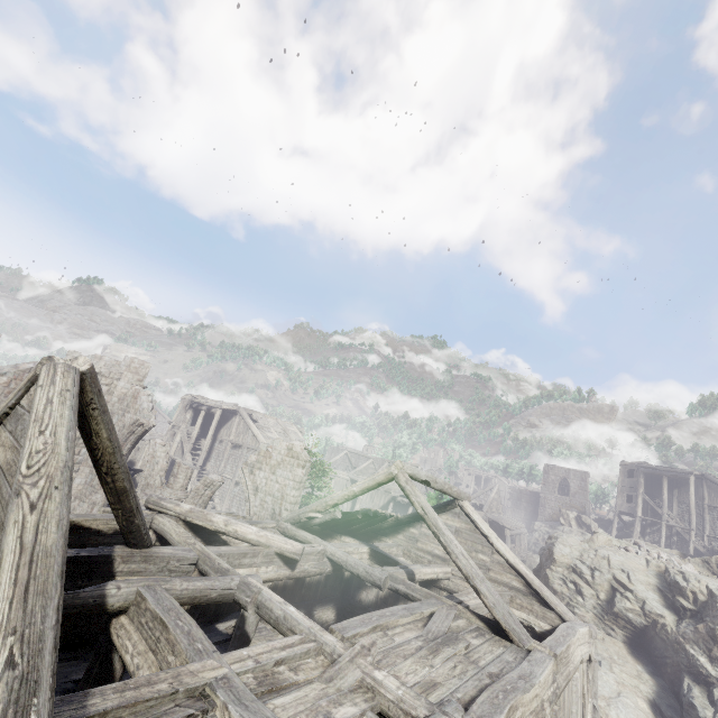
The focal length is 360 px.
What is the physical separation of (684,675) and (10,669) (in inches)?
872

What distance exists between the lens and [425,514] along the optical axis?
34.0 ft

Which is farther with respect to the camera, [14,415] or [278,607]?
[278,607]

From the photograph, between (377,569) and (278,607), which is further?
(377,569)

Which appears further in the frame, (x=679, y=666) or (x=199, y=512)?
(x=679, y=666)

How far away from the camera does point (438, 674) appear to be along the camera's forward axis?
19.4ft

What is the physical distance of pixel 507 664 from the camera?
23.1ft

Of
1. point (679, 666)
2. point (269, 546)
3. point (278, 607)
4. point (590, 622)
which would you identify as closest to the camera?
point (278, 607)

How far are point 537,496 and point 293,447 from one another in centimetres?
5454

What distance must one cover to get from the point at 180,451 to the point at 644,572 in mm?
35384

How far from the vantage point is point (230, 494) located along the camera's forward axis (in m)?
30.4

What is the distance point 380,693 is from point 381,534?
11.4 metres

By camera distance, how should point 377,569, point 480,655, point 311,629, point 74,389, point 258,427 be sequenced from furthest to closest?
point 258,427 > point 377,569 > point 480,655 > point 311,629 > point 74,389

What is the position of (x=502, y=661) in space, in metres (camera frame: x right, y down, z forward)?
(2.83, 5.99, 7.11)

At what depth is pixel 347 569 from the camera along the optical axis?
36.2 feet

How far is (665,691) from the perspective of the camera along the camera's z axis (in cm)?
1480

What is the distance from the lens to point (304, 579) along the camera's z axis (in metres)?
14.4

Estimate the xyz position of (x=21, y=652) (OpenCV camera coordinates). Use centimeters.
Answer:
(-235, 205, 251)

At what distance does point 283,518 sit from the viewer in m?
13.4

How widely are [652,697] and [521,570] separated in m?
9.50

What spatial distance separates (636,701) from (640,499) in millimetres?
31958

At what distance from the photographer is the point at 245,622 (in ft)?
31.0

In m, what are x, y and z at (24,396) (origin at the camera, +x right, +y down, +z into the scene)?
(-4.76, 0.53, 5.10)
